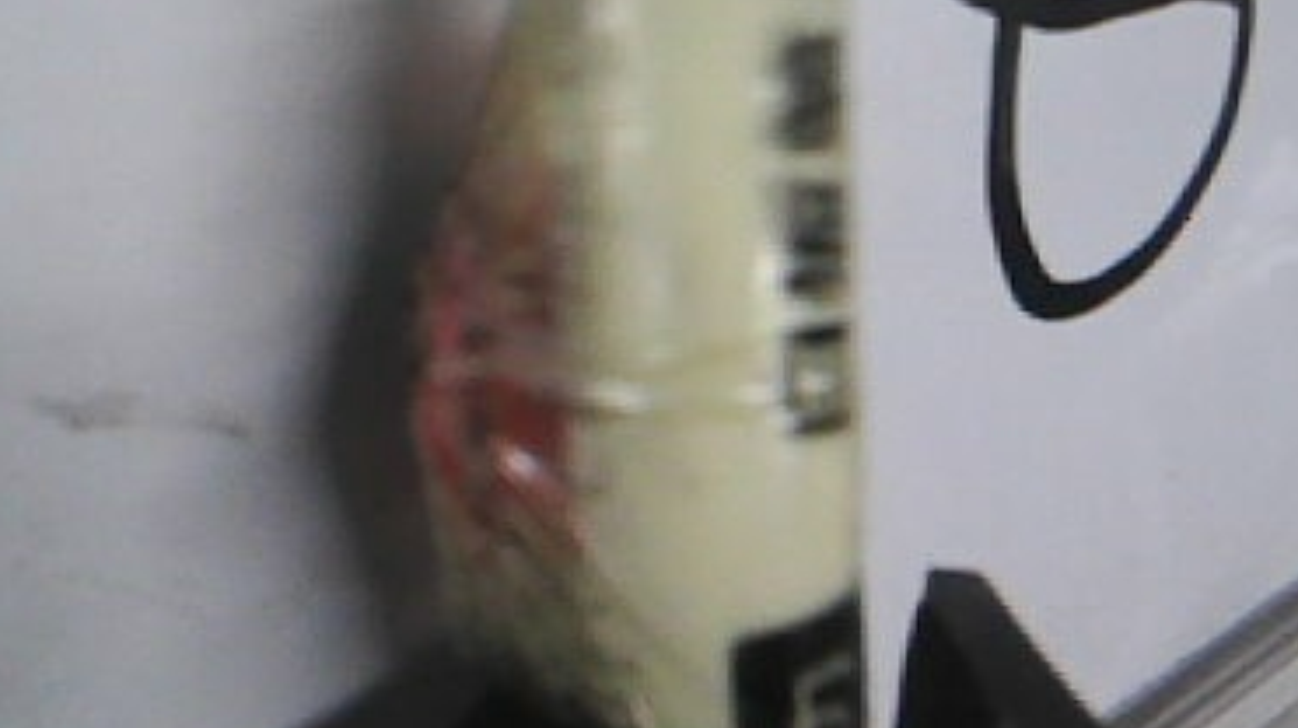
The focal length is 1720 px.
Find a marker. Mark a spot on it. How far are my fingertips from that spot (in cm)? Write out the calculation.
Where the fingertips would meet: pixel (761, 690), depth ≈ 11.6 cm
Marker: pixel (638, 400), depth ≈ 8.8 cm
Forward = object depth - fingertip depth = 8.8 - 11.6 = -2.8 cm
Right of the fingertips ≈ -0.6 cm
Down from the fingertips ≈ -2.3 cm
Straight-line distance = √(forward² + right² + down²) = √((-2.8)² + (-0.6)² + (-2.3)²) = 3.7 cm
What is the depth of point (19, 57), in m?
0.095
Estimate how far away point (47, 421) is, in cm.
10.1
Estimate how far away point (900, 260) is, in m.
0.138
